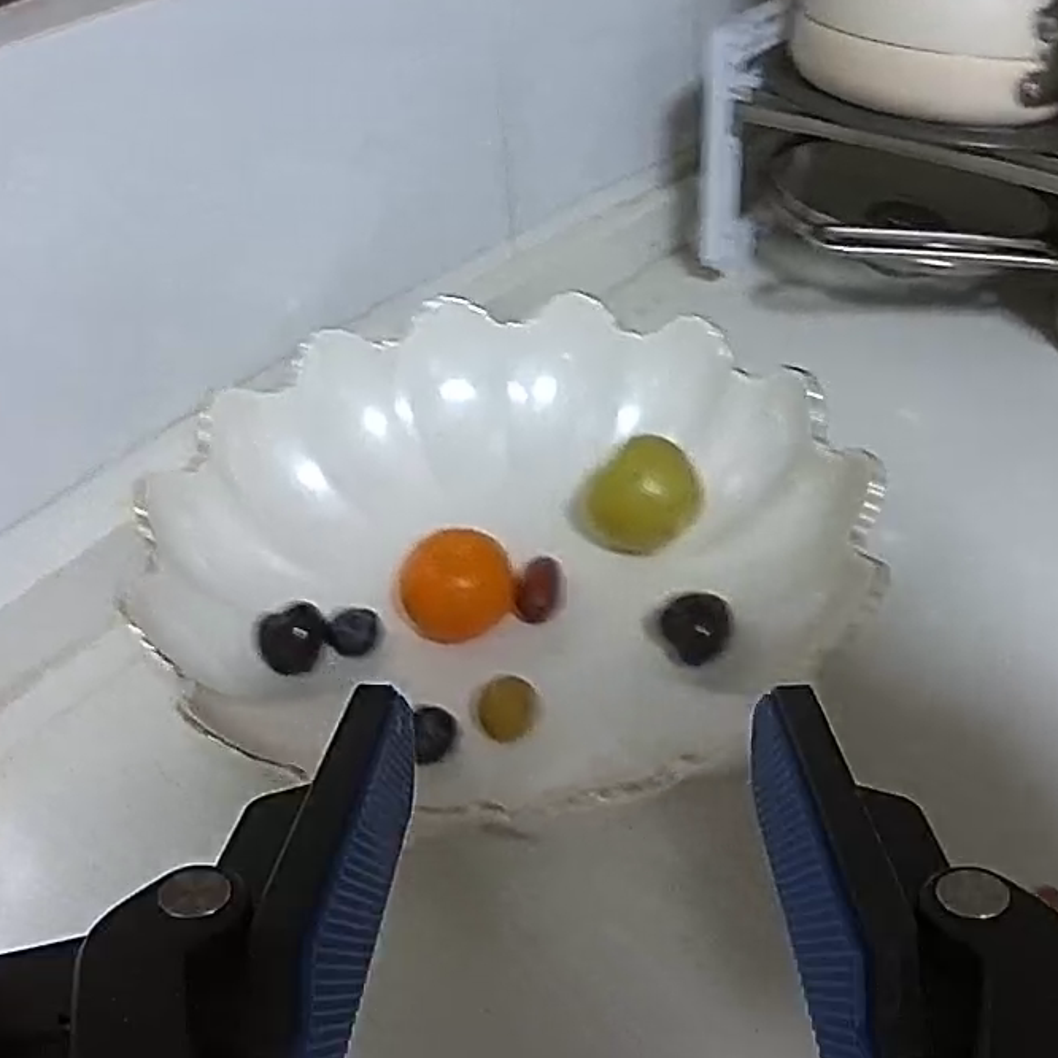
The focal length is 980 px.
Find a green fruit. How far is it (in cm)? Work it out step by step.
Pixel: (640, 496)
Endpoints: (601, 542), (685, 453)
Apparent size = √((685 − 601)² + (542 − 453)²) = 122 px
Actual size ≈ 5.0 cm
Distance = focal length × actual size / apparent size = 980 × 5.0 / 122 = 40.2 cm
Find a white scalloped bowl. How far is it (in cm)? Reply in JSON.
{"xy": [455, 424], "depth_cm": 46.1}
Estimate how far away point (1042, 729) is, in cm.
34.0
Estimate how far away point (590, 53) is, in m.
0.532
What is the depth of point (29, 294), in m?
0.330
